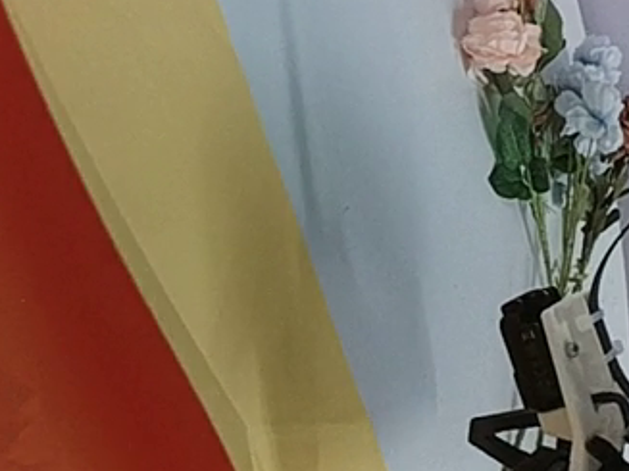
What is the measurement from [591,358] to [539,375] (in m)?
0.03

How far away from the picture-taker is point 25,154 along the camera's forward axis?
254 millimetres

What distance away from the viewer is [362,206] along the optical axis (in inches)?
16.31

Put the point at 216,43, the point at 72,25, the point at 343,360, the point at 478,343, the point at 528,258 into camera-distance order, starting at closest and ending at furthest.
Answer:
the point at 72,25, the point at 216,43, the point at 343,360, the point at 478,343, the point at 528,258

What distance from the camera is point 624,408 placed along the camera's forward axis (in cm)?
27.8

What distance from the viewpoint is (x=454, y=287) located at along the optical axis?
473 millimetres

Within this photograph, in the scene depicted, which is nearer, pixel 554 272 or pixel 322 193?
pixel 322 193

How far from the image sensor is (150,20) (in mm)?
319

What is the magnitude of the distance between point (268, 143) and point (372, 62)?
0.401 ft

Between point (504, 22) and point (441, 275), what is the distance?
0.22 metres

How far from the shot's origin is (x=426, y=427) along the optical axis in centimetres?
43.0

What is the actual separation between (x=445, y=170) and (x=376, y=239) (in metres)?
0.10

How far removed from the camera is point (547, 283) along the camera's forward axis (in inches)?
22.88

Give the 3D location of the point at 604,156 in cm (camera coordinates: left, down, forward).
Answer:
(-28.3, -7.3, 59.3)

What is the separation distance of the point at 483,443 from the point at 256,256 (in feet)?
0.61

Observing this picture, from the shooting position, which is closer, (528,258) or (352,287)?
(352,287)

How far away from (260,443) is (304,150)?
0.555 feet

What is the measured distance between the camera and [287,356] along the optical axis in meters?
0.35

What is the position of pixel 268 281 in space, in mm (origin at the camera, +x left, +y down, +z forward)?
(25, 25, 352)

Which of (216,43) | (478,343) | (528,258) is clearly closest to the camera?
(216,43)

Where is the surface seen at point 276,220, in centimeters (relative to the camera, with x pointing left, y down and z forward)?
(2.1, -0.9, 36.2)

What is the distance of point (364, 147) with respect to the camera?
42.4 cm

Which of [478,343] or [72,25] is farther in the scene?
[478,343]
